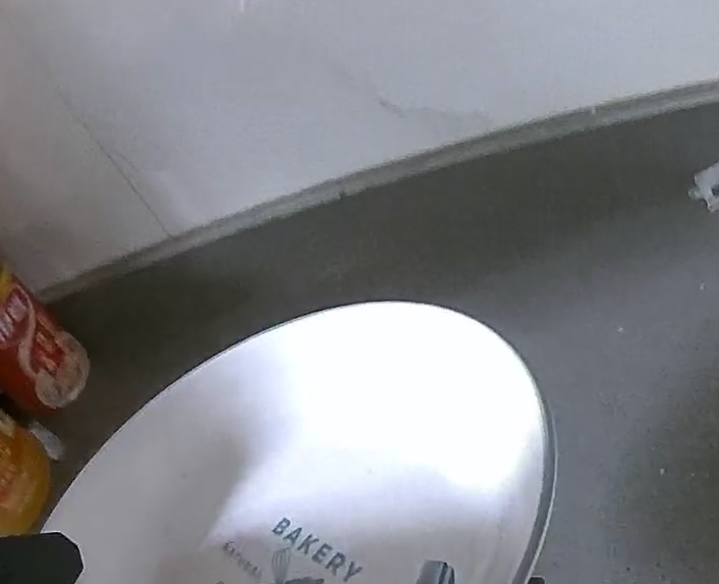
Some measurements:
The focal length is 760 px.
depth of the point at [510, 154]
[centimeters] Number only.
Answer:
36.0
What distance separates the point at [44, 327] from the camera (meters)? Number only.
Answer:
0.471
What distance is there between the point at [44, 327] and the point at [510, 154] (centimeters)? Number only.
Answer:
31.5
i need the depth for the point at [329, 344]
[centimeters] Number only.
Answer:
21.6
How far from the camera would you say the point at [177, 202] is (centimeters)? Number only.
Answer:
43.6
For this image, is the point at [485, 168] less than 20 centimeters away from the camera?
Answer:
no
